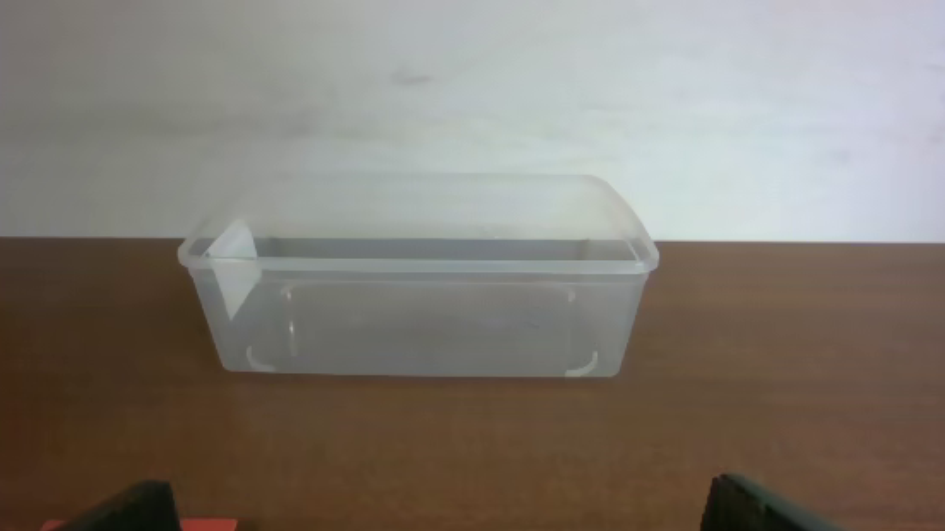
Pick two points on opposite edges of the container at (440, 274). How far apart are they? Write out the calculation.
True size ~ 29.0 cm
Edges: (192, 275), (647, 275)
Size in pixels = 647 - 192 = 455 px
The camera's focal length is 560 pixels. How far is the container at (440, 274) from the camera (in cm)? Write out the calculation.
Distance from the camera = focal length * true size / size in pixels = 560 * 29.0 / 455 = 35.7 cm
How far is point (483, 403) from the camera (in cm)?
38.7
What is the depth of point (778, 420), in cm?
37.0
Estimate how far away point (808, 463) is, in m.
0.34
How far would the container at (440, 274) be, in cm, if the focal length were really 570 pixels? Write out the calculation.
Distance from the camera = focal length * true size / size in pixels = 570 * 29.0 / 455 = 36.3 cm
